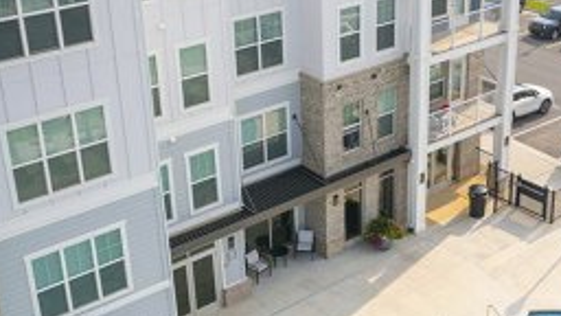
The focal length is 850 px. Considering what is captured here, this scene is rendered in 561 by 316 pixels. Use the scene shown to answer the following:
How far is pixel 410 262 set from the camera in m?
24.3

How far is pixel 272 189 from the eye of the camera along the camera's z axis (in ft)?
76.0

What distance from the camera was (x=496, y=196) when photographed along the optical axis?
1067 inches

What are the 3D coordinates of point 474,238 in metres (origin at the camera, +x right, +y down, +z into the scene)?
(5.88, 2.42, 25.31)

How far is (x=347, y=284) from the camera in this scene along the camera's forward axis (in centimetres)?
2346

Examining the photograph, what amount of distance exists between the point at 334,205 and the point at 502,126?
6.93 metres

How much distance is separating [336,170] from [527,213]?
690 cm

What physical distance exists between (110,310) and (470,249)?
11.0 metres

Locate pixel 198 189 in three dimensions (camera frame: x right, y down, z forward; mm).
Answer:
(-2026, 781, 21753)

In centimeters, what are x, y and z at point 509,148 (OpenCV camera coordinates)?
(813, -34, 2936)

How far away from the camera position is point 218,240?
22.1m

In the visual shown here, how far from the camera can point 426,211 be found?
2670 cm

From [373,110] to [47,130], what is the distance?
10.5 m

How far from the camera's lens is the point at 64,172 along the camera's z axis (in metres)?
17.1

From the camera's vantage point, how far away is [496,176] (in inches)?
1057

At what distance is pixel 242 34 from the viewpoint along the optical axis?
2185 centimetres

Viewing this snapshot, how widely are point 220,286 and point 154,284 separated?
12.3 ft

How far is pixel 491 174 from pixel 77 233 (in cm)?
1450
